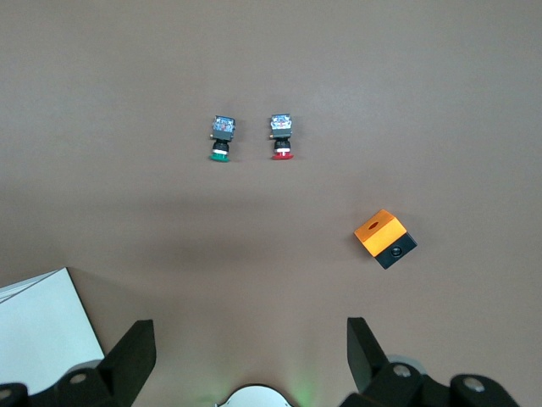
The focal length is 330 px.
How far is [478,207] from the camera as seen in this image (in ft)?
2.030

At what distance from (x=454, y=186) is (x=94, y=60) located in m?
0.708

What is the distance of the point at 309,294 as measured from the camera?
0.667m

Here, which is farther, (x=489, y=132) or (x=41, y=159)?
(x=41, y=159)

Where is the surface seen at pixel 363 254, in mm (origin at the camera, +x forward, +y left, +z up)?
(645, -179, -98)

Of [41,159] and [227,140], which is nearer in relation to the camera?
[227,140]

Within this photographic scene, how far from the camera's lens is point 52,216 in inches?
25.76

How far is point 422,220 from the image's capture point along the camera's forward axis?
2.059ft

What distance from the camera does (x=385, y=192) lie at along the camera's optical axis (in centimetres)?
62.0

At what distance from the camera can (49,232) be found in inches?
26.01

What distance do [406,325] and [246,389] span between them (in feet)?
1.200

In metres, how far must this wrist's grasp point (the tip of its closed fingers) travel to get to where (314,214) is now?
0.481

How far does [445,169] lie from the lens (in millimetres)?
608

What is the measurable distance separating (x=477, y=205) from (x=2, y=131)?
0.920 m

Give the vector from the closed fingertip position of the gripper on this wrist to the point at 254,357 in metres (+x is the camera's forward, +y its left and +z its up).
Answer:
(0.536, 0.029, -0.267)

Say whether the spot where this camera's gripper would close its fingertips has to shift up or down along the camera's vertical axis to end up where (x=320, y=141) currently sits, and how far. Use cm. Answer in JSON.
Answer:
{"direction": "up", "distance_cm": 17.7}

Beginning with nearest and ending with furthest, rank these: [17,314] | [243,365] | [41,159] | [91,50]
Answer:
[17,314] → [91,50] → [41,159] → [243,365]

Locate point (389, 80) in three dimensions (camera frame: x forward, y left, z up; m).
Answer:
(0.582, -0.209, 0.221)

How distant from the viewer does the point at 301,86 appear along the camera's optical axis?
0.590 metres

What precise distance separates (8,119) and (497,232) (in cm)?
96.5

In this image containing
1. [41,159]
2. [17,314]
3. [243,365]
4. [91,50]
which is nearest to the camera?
[17,314]

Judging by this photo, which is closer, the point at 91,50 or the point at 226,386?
the point at 91,50

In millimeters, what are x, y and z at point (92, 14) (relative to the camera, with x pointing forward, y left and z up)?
(579, 322, 339)

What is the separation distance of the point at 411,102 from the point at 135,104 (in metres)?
0.507

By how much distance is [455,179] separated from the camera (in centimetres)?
61.0

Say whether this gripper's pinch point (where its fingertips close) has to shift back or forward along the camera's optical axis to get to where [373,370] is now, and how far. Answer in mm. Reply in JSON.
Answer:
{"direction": "back", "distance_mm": 50}

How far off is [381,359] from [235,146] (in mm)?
537
